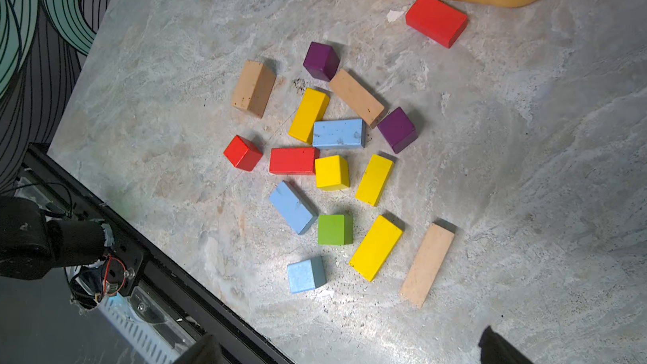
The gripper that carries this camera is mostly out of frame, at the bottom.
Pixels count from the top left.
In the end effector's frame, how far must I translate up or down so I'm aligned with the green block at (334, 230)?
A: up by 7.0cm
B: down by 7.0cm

B

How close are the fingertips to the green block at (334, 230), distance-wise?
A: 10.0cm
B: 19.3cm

B

